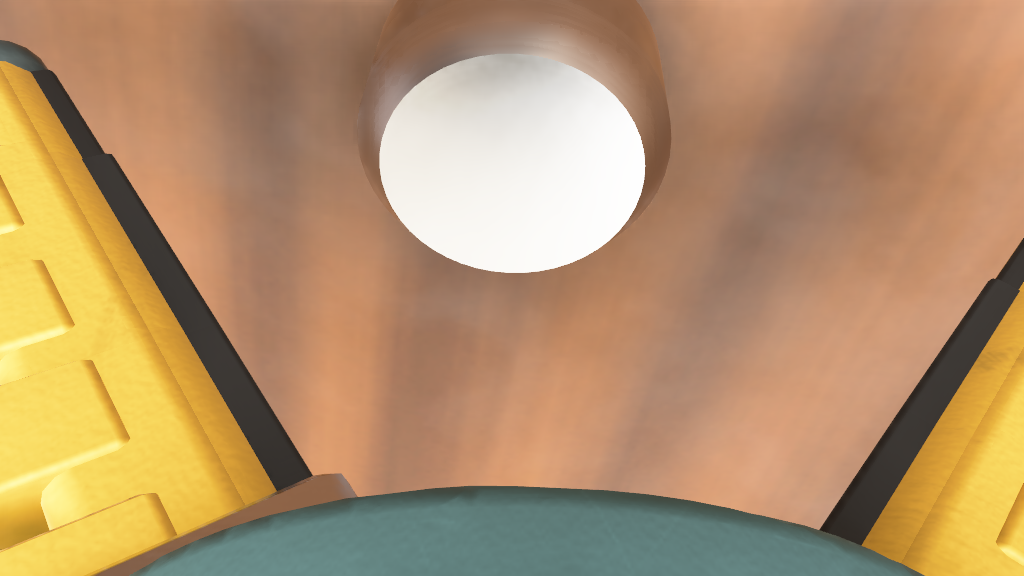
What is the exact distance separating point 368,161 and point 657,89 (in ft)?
0.134

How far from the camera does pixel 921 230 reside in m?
0.161

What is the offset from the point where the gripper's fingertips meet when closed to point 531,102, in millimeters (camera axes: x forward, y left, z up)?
(2, 2, 16)

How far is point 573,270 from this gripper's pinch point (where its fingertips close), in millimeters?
53

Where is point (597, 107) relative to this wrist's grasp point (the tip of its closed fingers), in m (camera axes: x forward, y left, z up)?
(0.002, -0.007, 0.015)

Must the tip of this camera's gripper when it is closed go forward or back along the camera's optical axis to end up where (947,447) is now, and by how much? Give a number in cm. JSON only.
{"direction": "back", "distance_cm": 4.0}

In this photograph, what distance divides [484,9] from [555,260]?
38 mm

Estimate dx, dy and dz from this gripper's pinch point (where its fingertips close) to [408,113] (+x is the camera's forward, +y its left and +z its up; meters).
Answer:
(0.004, 0.018, 0.015)

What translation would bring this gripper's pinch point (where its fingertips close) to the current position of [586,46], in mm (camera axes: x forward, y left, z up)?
(-1, -5, 22)

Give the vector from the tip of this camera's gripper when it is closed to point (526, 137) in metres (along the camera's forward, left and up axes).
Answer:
(0.005, 0.002, 0.012)

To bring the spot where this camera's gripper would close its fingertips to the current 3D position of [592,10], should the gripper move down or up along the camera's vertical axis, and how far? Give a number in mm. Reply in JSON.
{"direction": "up", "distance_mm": 28}

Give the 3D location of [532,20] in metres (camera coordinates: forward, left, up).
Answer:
(0.116, -0.003, 0.033)

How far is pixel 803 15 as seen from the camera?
0.446 feet

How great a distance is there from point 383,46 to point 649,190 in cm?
4.2

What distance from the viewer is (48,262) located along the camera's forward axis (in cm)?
7.7

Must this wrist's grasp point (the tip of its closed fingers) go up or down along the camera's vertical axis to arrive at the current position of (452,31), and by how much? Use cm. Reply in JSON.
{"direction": "up", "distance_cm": 2.4}

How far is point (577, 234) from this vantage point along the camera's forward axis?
0.440ft

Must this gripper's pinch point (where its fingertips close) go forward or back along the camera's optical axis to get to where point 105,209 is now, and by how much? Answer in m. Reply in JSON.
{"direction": "back", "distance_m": 0.032}

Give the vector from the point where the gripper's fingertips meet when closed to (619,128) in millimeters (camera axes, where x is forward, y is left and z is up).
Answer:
(4, -10, 13)

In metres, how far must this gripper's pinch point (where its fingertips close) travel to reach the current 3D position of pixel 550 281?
0.055
